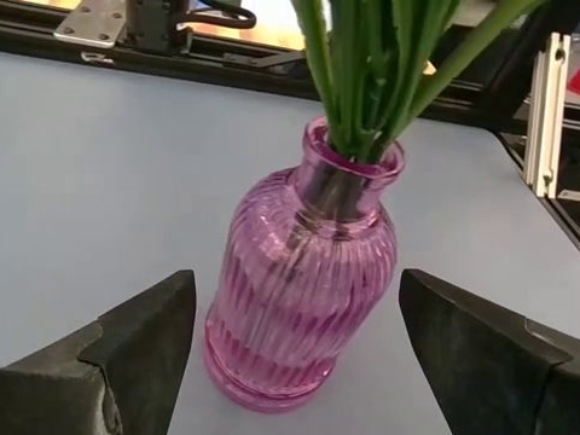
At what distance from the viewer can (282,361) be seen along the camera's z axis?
146mm

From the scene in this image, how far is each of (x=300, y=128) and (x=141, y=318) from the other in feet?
1.004

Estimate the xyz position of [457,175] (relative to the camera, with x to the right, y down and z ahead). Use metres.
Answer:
(0.152, -0.038, 0.368)

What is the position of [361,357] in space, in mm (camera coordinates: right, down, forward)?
(38, 76, 214)

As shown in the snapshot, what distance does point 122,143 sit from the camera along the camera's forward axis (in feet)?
0.933

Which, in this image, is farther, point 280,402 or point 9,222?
point 9,222

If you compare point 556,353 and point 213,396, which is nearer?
point 556,353

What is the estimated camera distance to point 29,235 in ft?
0.691

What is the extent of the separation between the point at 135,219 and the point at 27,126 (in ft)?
0.398

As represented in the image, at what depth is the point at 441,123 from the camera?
1.417ft

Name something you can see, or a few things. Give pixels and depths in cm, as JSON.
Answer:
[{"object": "ribbed pink vase", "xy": [302, 301], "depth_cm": 12.2}]

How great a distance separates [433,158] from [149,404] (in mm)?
357

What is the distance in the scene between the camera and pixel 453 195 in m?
0.345

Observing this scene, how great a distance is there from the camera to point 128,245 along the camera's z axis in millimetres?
223

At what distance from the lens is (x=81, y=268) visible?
20.5cm

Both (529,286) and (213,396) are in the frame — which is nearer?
(213,396)

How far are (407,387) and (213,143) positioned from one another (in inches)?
8.63

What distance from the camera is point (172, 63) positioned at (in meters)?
0.357
